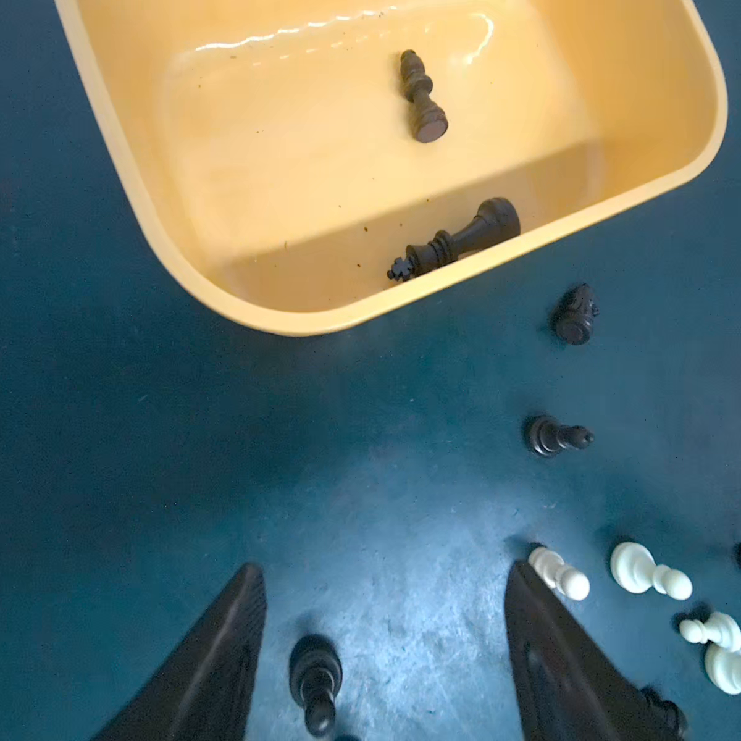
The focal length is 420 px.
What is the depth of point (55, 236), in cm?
17.3
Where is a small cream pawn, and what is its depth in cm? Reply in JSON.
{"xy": [719, 631], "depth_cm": 20.0}
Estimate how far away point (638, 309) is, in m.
0.228
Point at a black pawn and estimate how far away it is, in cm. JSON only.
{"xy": [315, 670], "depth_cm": 16.0}
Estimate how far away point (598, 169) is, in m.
0.228
